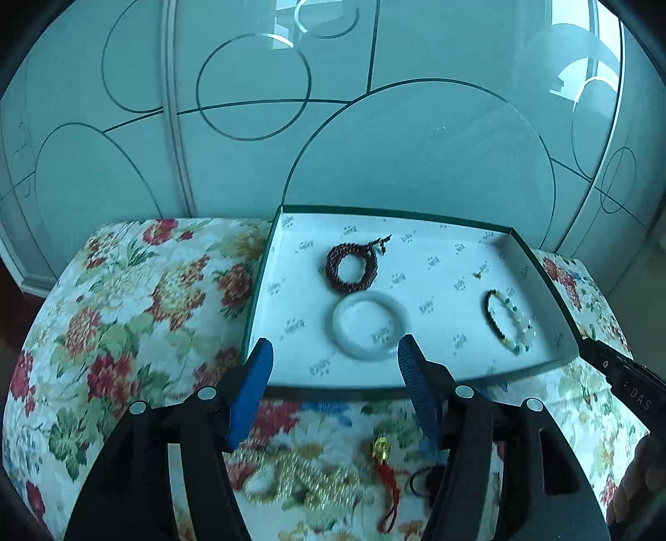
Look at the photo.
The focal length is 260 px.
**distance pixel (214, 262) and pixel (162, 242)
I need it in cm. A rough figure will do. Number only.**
10

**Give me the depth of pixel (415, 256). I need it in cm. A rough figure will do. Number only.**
29

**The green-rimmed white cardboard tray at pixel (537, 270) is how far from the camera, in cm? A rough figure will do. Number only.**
26

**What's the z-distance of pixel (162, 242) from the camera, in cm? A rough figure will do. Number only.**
28

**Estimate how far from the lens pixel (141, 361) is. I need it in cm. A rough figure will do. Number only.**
17

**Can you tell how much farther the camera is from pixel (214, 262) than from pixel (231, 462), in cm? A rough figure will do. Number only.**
13

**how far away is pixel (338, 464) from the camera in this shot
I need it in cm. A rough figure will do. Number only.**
14

